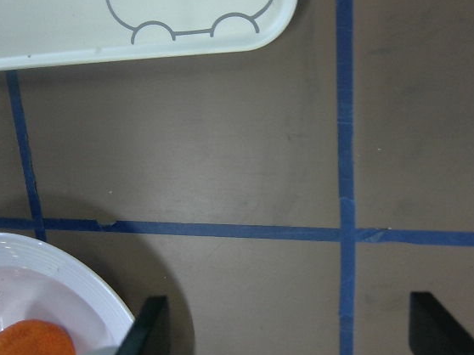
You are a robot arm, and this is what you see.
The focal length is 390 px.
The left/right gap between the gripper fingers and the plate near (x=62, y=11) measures 0.15 meters left.
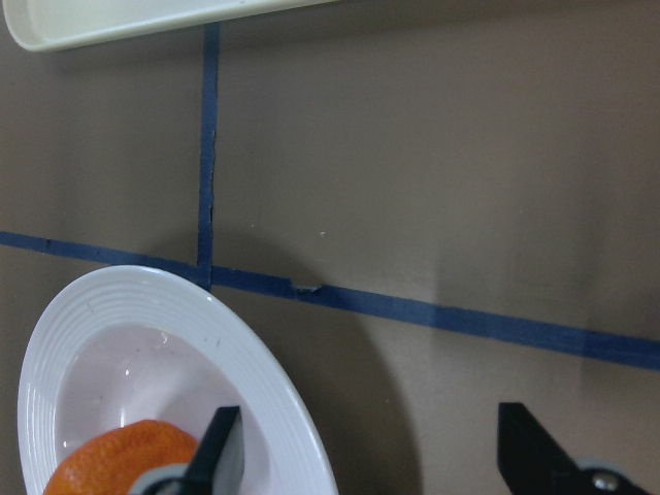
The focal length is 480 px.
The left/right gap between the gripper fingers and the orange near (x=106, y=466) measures 0.11 meters left.
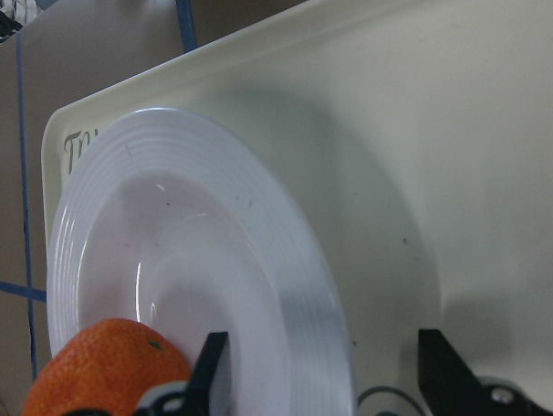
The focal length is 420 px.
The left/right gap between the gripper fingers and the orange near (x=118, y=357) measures 0.09 meters left.
